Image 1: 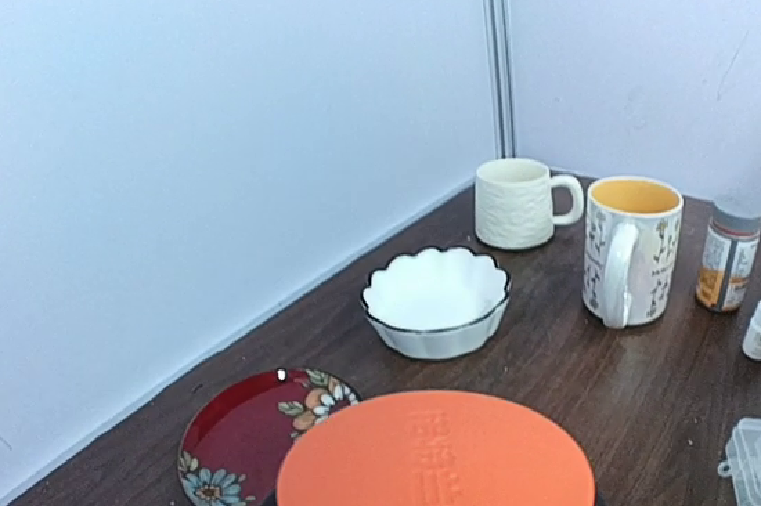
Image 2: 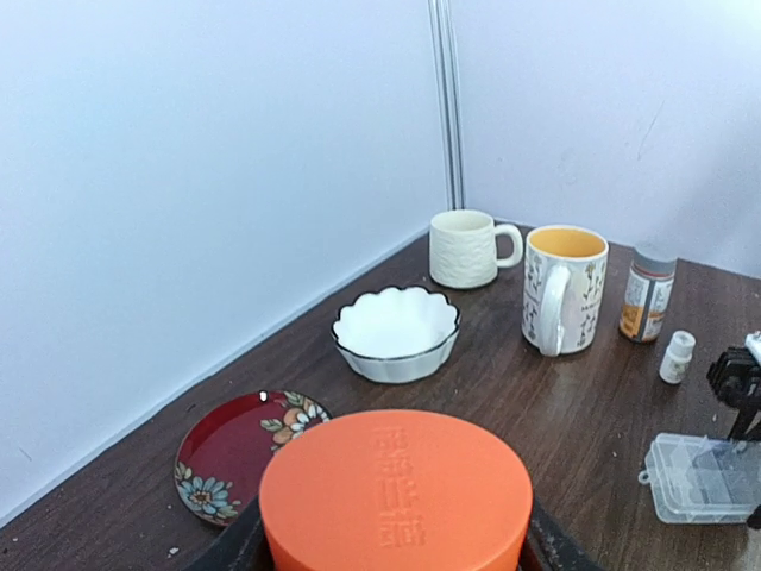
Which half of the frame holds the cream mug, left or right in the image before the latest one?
right
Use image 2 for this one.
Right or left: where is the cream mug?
right
